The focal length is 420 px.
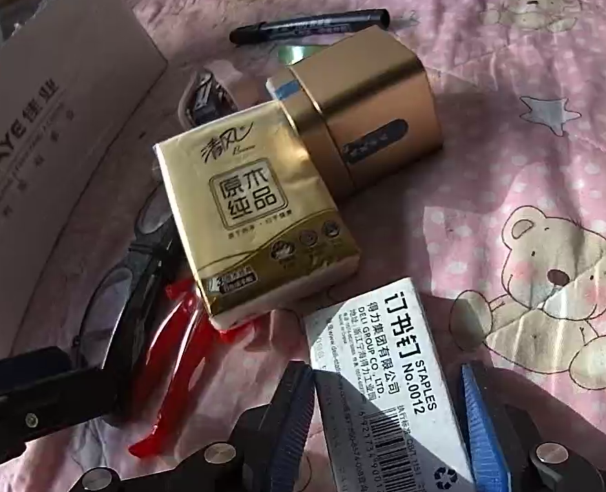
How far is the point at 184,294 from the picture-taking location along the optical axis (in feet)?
0.55

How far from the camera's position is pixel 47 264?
263 millimetres

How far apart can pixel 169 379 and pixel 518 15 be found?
260 millimetres

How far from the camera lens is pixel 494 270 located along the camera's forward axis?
12.9cm

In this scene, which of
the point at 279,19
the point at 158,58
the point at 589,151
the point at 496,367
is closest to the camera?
the point at 496,367

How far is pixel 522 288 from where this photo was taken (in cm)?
12.2

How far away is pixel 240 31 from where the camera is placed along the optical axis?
298 mm

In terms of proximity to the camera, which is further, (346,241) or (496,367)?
(346,241)

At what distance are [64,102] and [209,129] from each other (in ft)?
0.59

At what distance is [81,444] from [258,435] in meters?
0.14

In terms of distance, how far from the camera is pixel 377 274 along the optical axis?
0.484 feet

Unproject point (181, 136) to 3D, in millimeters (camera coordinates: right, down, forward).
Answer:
(-48, -42, 157)

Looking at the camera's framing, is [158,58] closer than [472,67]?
No

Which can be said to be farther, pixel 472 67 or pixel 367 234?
pixel 472 67

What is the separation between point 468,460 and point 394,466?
0.75 inches

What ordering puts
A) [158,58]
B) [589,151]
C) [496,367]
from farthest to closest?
[158,58], [589,151], [496,367]

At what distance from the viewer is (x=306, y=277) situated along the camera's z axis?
0.441 ft

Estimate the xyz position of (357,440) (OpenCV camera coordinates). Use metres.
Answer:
(0.013, 0.052, 0.104)

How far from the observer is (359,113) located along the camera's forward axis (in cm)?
14.3

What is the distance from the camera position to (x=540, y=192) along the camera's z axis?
5.33 inches

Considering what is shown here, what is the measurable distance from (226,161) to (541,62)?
15.5cm

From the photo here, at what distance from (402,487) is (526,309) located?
0.07 meters

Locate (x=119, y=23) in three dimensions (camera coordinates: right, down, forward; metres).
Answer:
(-0.158, -0.179, 0.292)
